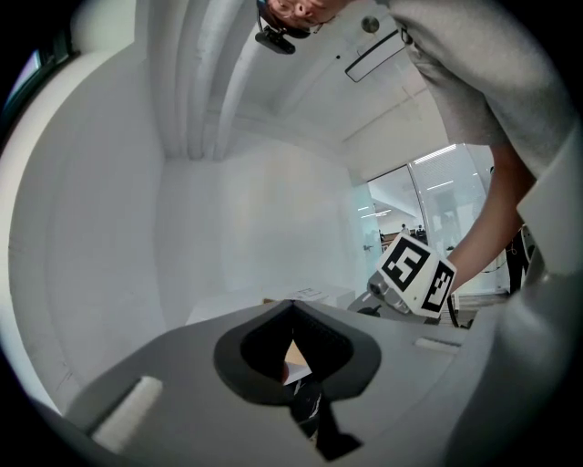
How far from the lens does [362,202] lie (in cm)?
222.8

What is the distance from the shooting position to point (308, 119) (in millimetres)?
2045

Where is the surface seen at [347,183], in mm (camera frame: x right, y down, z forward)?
(901, -837, 2087)

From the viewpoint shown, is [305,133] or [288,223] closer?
[288,223]

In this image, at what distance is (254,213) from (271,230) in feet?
0.72

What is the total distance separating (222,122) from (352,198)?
2.00 m

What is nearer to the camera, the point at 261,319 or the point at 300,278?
the point at 261,319

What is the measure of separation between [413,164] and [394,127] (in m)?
0.86

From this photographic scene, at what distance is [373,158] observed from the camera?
2376 millimetres

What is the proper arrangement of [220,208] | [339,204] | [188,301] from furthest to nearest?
[339,204]
[220,208]
[188,301]

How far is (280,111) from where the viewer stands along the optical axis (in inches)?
67.36

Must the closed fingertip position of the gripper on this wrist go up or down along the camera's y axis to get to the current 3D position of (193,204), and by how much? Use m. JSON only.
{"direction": "up", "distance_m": 0.295}

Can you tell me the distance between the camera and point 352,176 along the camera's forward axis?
2.22m

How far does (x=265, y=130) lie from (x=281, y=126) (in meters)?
0.38

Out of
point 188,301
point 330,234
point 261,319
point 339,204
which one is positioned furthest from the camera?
point 339,204

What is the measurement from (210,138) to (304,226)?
1.35 meters

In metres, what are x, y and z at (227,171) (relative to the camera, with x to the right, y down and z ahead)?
(-0.602, -0.589, 1.131)

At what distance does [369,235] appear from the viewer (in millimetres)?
2178

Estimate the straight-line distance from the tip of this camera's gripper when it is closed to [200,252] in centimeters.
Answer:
109.4

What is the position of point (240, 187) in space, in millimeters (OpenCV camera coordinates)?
(-480, -433, 1173)

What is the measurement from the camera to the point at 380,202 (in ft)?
10.48

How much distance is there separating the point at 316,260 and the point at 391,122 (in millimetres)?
3003

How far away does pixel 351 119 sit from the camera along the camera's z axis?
82.39 inches

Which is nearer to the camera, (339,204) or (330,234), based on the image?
(330,234)

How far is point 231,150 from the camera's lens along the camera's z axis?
1.18 meters

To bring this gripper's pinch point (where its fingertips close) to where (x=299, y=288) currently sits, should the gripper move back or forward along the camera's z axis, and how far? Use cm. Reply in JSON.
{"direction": "forward", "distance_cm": 36.7}

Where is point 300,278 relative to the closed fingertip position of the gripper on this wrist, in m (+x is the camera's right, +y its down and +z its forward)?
(0.068, 0.388, 1.227)
